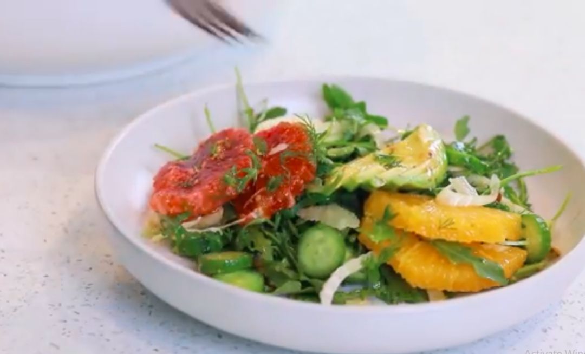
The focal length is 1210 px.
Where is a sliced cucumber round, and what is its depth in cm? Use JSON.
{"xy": [321, 250], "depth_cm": 53.7}
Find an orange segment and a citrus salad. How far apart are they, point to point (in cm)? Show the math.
Orange segment: pixel (440, 266), depth ~ 52.3 cm
Citrus salad: pixel (350, 207), depth ~ 57.3 cm
Difference in the image plane ~ 4.4 cm
Depth difference = 57.3 - 52.3 = 5.0 cm
Straight-line distance = sqrt(difference in the image plane**2 + depth difference**2) = sqrt(4.4**2 + 5.0**2) = 6.7 cm
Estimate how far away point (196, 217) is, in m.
0.564
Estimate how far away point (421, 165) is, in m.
0.568
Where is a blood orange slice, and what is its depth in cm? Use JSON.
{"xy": [202, 175], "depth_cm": 57.7}
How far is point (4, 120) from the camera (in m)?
0.720
